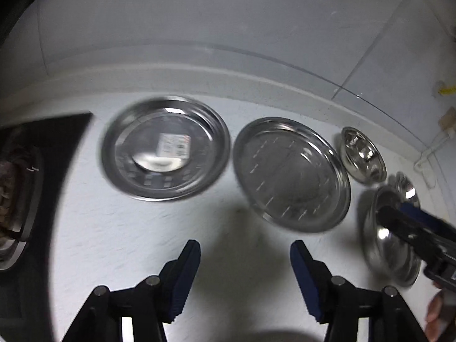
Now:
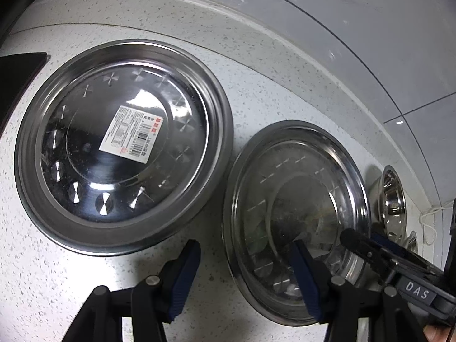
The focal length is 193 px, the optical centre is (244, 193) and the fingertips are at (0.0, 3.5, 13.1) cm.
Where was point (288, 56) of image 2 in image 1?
[247, 82]
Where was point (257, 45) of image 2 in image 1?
[227, 82]
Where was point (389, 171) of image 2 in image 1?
[349, 130]
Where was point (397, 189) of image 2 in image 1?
[362, 141]
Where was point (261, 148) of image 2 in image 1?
[247, 139]
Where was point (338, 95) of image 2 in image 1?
[288, 94]
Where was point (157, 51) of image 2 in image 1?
[172, 102]
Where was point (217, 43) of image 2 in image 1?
[203, 88]
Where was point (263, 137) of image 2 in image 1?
[245, 132]
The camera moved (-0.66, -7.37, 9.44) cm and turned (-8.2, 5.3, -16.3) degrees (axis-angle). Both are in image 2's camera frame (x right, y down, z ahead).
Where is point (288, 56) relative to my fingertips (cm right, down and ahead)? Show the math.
In image 1: (247, 82)
Lens distortion: too large to triangulate
Depth by eye: about 14.8 cm
Right of the camera: about 4.2 cm
Down from the camera: about -13.3 cm
Offset = (right, down, depth) - fingertips = (4.2, -13.3, 14.8) - (0.0, 3.5, 13.1) = (4.2, -16.8, 1.7) cm
Between the fingers? no
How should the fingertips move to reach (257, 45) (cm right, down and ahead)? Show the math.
In image 1: (227, 82)
Lens distortion: noticeable, but triangulation still works here
Corrected for the turn = (227, 82) rotated by (8.2, -5.3, 16.3) degrees = (246, 38)
Shift in x = 246 - 257 = -11 px
Pixels from centre = 246 - 244 = 2 px
Depth = (focal length * move right - pixels from centre * move ahead) / shift = (193 * (-0.66) - 2 * 9.44) / (-11) = (-127.38 - 18.88) / (-11) = -146.26 / (-11) = 13.3 cm
Right of the camera: about 1.1 cm
Down from the camera: about -13.1 cm
Offset = (right, down, depth) - fingertips = (1.1, -13.1, 13.3) - (0.0, 3.5, 13.1) = (1.1, -16.6, 0.2) cm
Between the fingers? no
